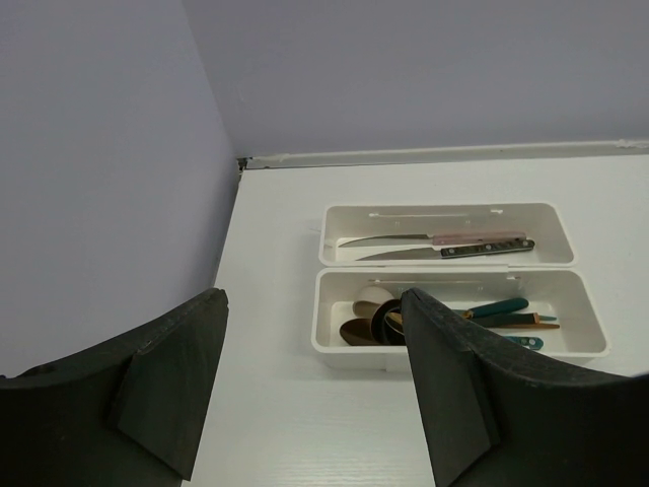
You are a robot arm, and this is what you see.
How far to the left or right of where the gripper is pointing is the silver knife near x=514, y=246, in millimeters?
238 mm right
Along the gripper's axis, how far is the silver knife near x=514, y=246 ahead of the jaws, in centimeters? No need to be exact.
23 cm
